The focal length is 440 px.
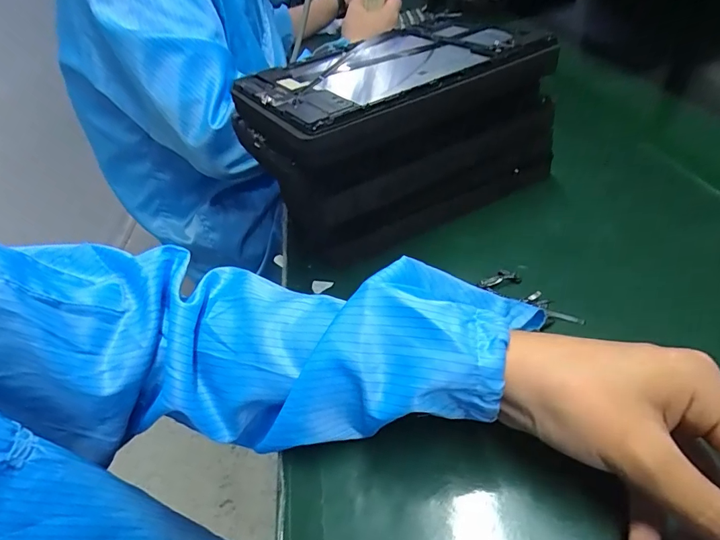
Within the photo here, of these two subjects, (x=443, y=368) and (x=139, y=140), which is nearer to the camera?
(x=443, y=368)

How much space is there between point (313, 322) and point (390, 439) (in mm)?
89

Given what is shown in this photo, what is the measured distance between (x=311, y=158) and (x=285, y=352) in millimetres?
138

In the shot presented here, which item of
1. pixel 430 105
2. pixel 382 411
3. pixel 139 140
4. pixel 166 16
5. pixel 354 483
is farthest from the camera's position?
pixel 139 140

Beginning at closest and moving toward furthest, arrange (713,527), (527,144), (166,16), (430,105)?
(713,527) < (430,105) < (527,144) < (166,16)

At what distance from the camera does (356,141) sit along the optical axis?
30.9cm

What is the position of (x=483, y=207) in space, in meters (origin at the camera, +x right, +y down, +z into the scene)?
(0.120, -0.061, 0.426)

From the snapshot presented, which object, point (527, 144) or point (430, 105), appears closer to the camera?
point (430, 105)

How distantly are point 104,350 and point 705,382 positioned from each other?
1.002 feet

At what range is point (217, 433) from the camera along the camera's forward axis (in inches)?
10.87

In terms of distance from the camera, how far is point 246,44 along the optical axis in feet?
2.09

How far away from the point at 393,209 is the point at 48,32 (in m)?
1.56

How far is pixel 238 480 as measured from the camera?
1009 millimetres

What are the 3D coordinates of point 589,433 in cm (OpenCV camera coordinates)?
(9.9, 7.0, 18.8)

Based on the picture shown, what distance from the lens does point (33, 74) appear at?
4.628 ft

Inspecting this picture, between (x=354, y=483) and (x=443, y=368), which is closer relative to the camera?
(x=443, y=368)

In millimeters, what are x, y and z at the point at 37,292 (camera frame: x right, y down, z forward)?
(-176, 12, 238)

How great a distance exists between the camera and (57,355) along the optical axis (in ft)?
0.76

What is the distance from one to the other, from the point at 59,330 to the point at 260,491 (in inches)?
35.13

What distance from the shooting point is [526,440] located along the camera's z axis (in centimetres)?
24.1

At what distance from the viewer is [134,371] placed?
0.26 meters

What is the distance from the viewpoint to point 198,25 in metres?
0.54

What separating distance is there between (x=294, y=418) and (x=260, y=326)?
0.06 m
